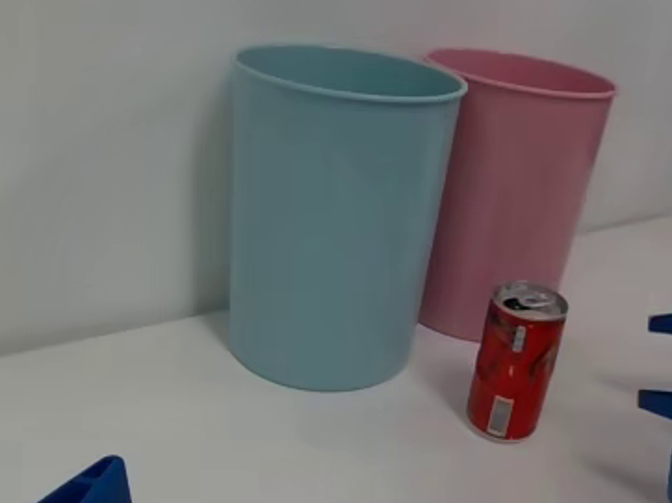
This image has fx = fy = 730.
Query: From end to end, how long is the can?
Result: 10.7 centimetres
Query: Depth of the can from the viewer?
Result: 47.3 centimetres
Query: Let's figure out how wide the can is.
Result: 5.0 centimetres
